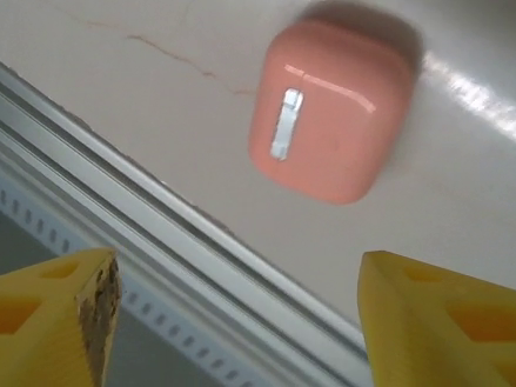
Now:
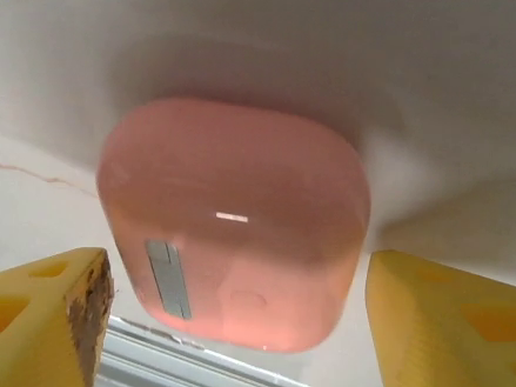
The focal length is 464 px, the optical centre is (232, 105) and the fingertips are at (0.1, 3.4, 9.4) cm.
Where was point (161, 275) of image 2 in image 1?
[283, 118]
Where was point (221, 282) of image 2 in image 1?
[317, 126]
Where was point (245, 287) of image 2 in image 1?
[330, 132]
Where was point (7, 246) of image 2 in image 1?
[142, 128]
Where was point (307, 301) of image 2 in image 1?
[362, 151]
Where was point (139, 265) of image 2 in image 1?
[267, 114]
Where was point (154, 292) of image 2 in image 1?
[269, 135]
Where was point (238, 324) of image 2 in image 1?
[311, 167]
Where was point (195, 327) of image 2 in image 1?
[281, 171]
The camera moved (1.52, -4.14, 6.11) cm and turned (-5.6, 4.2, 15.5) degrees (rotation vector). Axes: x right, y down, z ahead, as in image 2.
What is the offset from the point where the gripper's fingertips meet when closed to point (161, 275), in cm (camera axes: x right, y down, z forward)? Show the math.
Same point in image 1: (283, 118)
Lens distortion: small
With the camera's turn undone = (283, 118) rotated by (5.6, -4.2, -15.5) degrees = (245, 64)
Shift in y = 64 − 275 = -211 px
Pixels from centre = 64 − 105 = -41 px
Depth = (focal length × move down − pixels from centre × move ahead) ÷ shift = (464 × (-4.14) − (-41) × 6.11) ÷ (-211) = (-1920.96 − (-250.51)) ÷ (-211) = -1670.45 ÷ (-211) = 7.9 cm
Right of the camera = (x − centre x) × depth ÷ focal length = (161 − 232) × 7.9 ÷ 464 = -1.2 cm
Down from the camera = (y − centre y) × depth ÷ focal length = (275 − 105) × 7.9 ÷ 464 = 2.9 cm
From the fingertips = (right, down, depth) − fingertips = (-1.2, 2.9, 7.9) − (0.1, 3.4, 9.4) = (-1.3, -0.5, -1.5) cm
If I closed now, would that point be between the fingertips? maybe
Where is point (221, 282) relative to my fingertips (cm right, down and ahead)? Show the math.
Same point in image 1: (317, 126)
Lens distortion: small
With the camera's turn undone = (317, 126) rotated by (5.6, -4.2, -15.5) degrees = (279, 62)
Shift in y = 62 − 282 = -220 px
Pixels from centre = 62 − 105 = -43 px
Depth = (focal length × move down − pixels from centre × move ahead) ÷ shift = (464 × (-4.14) − (-43) × 6.11) ÷ (-220) = (-1920.96 − (-262.73)) ÷ (-220) = -1658.23 ÷ (-220) = 7.5 cm
Right of the camera = (x − centre x) × depth ÷ focal length = (221 − 232) × 7.5 ÷ 464 = -0.2 cm
Down from the camera = (y − centre y) × depth ÷ focal length = (282 − 105) × 7.5 ÷ 464 = 2.9 cm
From the fingertips = (right, down, depth) − fingertips = (-0.2, 2.9, 7.5) − (0.1, 3.4, 9.4) = (-0.3, -0.5, -1.9) cm
If I closed now, would that point be between the fingertips? maybe
